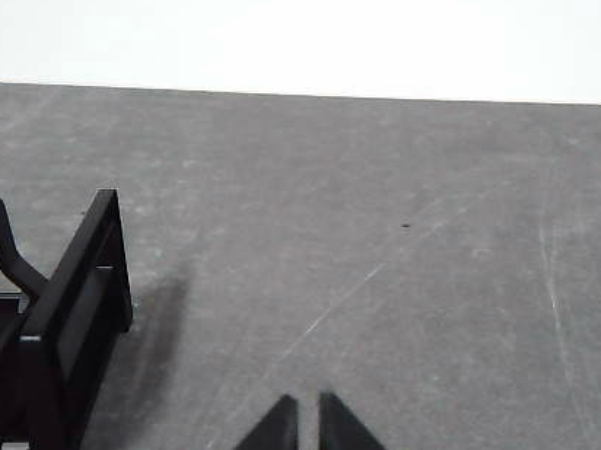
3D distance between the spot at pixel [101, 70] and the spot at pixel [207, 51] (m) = 0.114
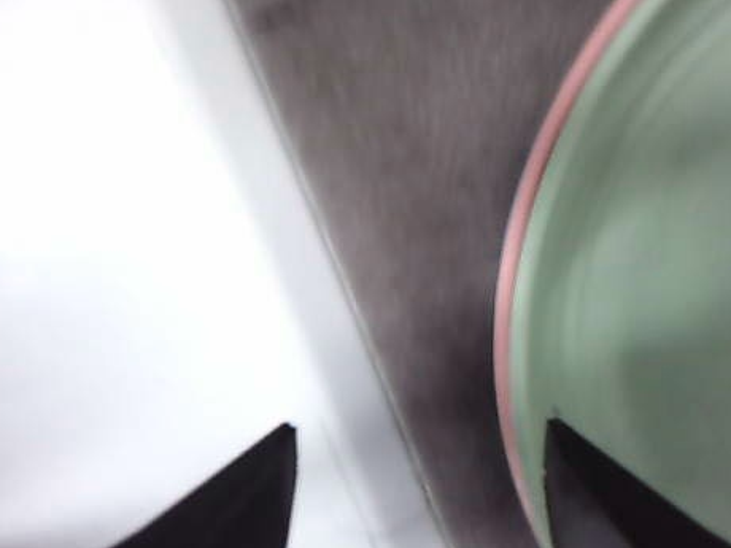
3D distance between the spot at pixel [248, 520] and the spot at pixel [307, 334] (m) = 0.080
